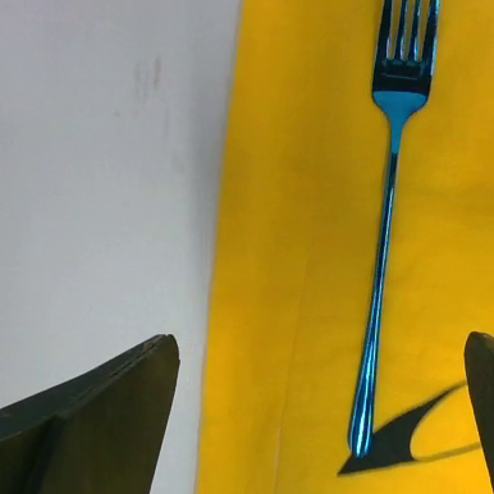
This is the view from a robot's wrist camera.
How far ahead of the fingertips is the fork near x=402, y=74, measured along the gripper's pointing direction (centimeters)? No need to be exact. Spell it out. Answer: Eleven centimetres
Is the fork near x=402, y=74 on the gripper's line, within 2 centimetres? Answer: No
